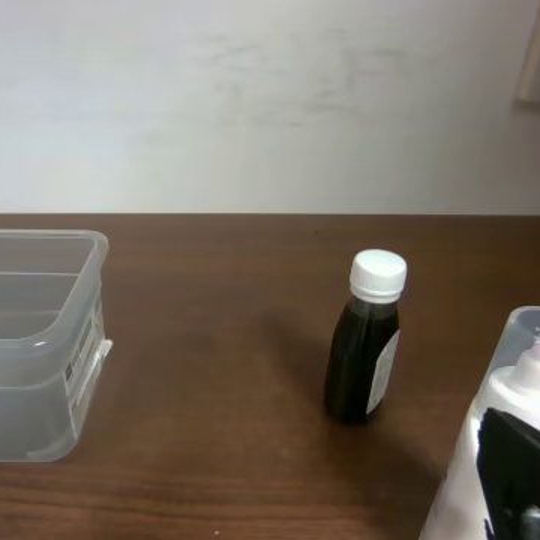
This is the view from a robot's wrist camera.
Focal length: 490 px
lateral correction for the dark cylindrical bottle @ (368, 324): right
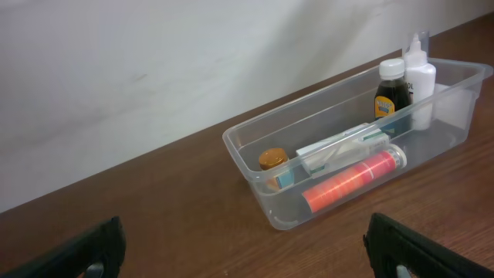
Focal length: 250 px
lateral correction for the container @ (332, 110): right
